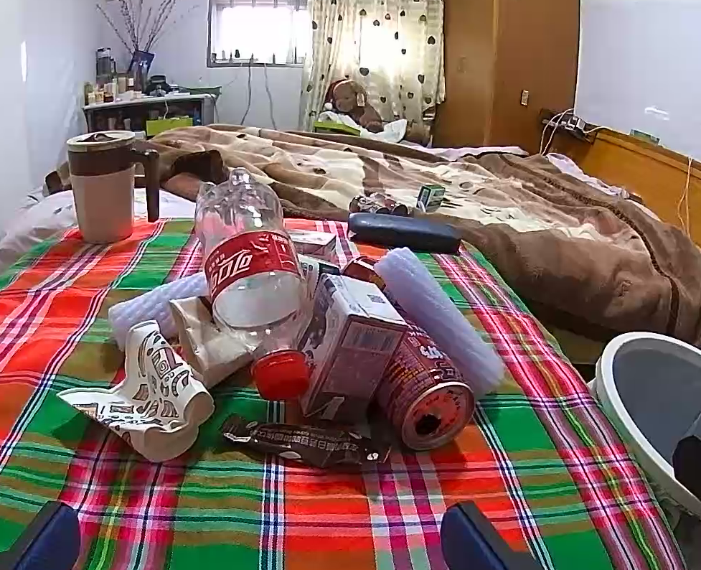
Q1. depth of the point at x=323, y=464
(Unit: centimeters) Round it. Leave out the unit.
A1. 22

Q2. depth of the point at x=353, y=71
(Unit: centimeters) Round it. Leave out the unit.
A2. 266

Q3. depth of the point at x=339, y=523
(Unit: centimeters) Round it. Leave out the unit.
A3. 18

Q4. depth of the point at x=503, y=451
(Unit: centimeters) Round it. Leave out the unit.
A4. 25

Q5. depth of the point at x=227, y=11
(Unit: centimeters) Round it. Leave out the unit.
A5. 241

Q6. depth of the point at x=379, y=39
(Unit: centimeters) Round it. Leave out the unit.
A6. 259

